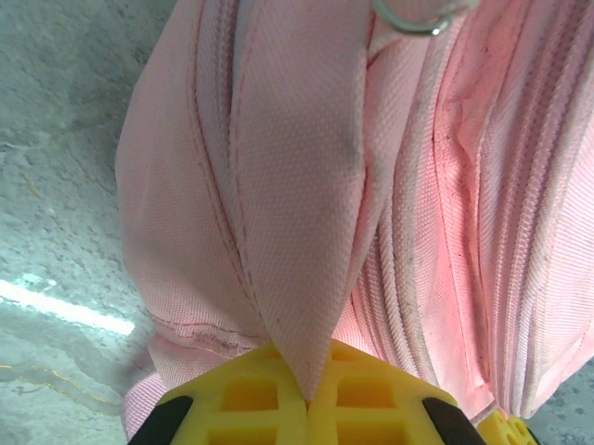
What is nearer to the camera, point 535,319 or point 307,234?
point 307,234

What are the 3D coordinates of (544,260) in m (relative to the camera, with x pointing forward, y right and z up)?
(0.088, 0.059, -0.009)

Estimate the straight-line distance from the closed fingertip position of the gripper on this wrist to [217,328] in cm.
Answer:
2.6

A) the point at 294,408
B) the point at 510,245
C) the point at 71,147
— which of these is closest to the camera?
the point at 294,408

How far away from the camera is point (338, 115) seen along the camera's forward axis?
0.060 m

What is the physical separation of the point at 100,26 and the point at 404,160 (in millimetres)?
124

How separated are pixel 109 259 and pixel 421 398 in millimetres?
141

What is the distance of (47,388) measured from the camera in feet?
0.519

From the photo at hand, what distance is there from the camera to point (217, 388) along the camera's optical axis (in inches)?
2.61

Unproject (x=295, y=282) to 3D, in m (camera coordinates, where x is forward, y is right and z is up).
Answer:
(0.067, -0.001, -0.011)

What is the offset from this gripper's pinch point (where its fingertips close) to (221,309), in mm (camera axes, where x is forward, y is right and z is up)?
(2, -22, 13)

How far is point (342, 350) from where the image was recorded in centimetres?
8.1

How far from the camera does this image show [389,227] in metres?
0.078

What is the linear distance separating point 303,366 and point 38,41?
136mm

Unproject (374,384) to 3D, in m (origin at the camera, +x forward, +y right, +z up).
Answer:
(0.070, 0.014, -0.031)

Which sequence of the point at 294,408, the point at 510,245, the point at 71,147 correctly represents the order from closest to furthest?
1. the point at 294,408
2. the point at 510,245
3. the point at 71,147

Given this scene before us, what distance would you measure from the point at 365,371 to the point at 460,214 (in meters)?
0.046

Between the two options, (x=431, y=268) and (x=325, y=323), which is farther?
(x=431, y=268)

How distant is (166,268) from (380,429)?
6.7 centimetres

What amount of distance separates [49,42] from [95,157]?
4.1cm

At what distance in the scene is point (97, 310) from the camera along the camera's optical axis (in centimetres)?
16.1

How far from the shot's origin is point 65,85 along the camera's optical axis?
0.424ft

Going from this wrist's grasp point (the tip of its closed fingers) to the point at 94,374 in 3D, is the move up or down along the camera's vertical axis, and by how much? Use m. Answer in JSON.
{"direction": "down", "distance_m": 0.036}

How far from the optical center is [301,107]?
0.062 m

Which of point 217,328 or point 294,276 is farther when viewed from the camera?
point 217,328

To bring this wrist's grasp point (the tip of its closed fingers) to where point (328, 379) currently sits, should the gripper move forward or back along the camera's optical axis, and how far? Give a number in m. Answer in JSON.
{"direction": "back", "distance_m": 0.024}

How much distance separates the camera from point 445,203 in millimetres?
89
